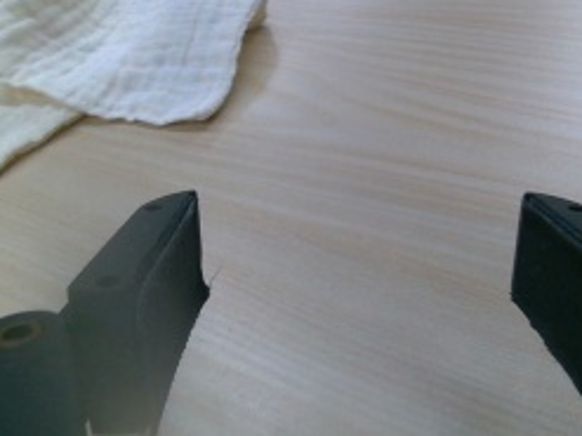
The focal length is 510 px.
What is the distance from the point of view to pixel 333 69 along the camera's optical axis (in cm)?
23.4

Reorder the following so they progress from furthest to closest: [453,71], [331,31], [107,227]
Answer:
1. [331,31]
2. [453,71]
3. [107,227]

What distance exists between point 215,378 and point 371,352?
0.04 metres

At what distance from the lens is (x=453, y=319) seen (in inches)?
5.80

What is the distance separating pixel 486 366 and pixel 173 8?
25.3 centimetres

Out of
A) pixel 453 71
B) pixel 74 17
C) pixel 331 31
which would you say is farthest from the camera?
pixel 74 17

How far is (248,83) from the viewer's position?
235mm

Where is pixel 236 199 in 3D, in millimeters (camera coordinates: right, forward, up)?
(-20, 189, 7)

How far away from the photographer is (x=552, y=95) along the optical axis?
0.667 ft

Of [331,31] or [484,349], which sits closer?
[484,349]

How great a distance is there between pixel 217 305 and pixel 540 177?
119 millimetres

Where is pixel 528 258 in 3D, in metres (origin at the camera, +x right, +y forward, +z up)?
(0.043, 0.090, -0.007)

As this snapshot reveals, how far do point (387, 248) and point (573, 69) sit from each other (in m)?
0.13

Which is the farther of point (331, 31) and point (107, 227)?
point (331, 31)

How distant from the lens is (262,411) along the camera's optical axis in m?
0.14

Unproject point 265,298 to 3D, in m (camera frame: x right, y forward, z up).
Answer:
(-0.008, 0.160, -0.025)

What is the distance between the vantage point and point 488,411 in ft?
0.43

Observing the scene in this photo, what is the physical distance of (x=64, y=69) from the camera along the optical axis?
26.2 centimetres

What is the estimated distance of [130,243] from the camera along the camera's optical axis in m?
0.08

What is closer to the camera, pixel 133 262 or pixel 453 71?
pixel 133 262

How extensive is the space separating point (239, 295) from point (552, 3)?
218 mm

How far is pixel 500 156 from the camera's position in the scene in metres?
0.19
